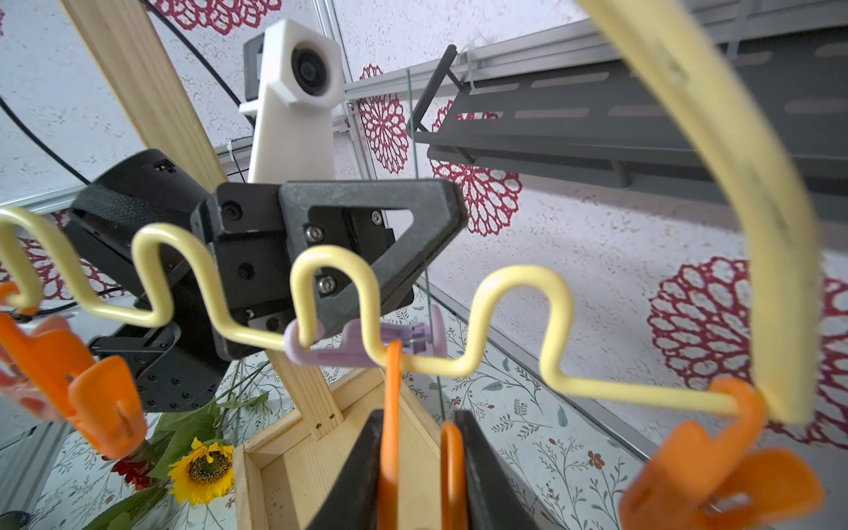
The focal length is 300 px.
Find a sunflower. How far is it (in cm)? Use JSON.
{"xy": [201, 473], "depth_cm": 41.4}
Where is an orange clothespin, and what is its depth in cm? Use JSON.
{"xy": [455, 505], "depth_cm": 7.0}
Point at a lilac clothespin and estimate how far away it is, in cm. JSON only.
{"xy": [416, 332], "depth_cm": 11.9}
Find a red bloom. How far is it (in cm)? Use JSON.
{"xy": [702, 300], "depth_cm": 28.5}
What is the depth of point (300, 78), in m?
0.14
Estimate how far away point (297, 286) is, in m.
0.10
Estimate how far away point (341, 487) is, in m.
0.06
